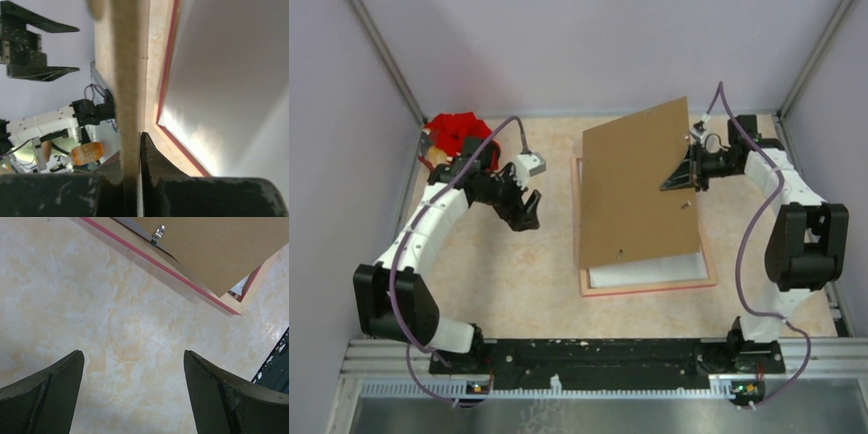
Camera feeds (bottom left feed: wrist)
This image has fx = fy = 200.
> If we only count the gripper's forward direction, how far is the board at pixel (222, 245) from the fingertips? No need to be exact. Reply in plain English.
Counting only the direction the gripper points, the board at pixel (222, 245) is ahead of the jaw tips by 5 in.
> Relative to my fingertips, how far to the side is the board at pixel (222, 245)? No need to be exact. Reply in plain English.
Taken left-right from the claw, the board at pixel (222, 245) is located 4 in to the right.
